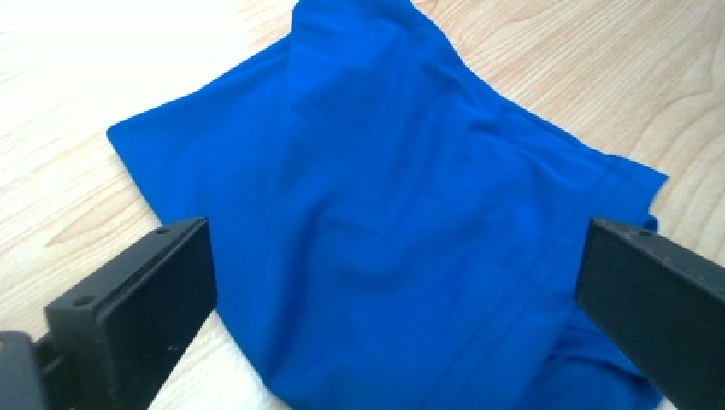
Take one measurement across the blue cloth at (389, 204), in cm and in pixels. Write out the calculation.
Actual size ≈ 22.0 cm
Edges: (151, 204), (648, 204)
Size in pixels = 648 − 151 = 497 px
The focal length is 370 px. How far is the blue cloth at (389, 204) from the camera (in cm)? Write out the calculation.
Distance from the camera = focal length × actual size ÷ size in pixels = 370 × 22.0 ÷ 497 = 16.4 cm
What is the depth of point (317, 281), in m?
0.142
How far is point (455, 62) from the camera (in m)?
0.191
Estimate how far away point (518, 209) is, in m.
0.161
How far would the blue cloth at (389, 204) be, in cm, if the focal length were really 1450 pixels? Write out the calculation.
Distance from the camera = focal length × actual size ÷ size in pixels = 1450 × 22.0 ÷ 497 = 64.2 cm
